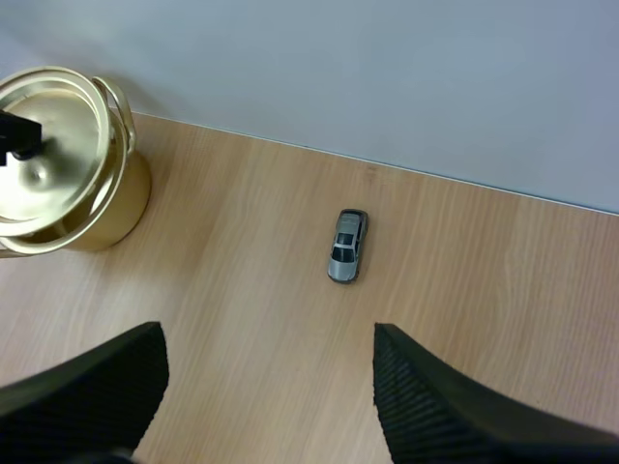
In this picture, how far from the camera is the car at 346,246? No need to be exact. -> 32 centimeters
Could you work out the distance between the car at 346,246 and the pot at 92,208? No need to be exact. -> 23 centimeters
Tell me how far into the scene the surface at 381,85 sits, measured from the camera. No need to be exact. -> 24 centimeters
The pot at 92,208 or the surface at 591,337, which one's closer? -> The surface at 591,337
Give me the depth of the surface at 174,214. No need to be exact. -> 40 centimeters
